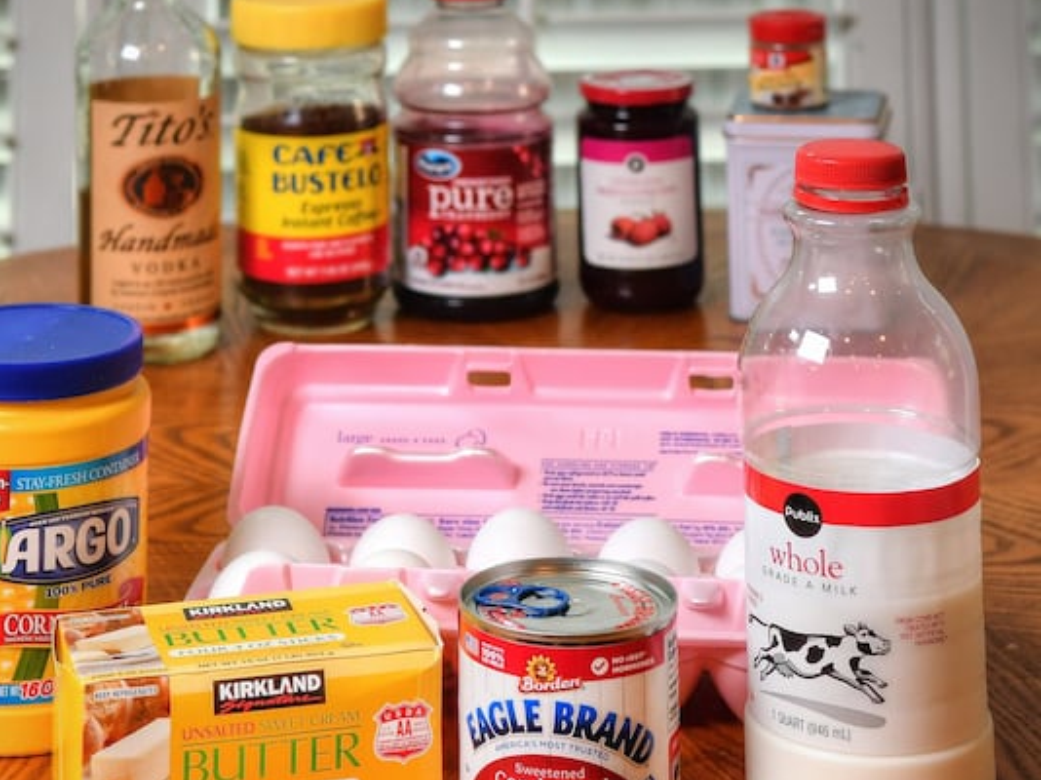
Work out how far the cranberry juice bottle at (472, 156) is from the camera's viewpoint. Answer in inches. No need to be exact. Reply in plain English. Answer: About 66 inches from the camera.
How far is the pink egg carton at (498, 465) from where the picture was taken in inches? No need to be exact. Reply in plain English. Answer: About 53 inches from the camera.
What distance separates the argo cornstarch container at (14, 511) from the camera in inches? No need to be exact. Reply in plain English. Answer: The camera is 43 inches from the argo cornstarch container at (14, 511).
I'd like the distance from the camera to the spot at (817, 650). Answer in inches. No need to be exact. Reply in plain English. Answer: Its depth is about 40 inches.
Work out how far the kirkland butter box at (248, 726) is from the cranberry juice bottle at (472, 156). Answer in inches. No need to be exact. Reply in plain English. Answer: Roughly 27 inches.
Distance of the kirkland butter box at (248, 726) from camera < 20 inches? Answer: no
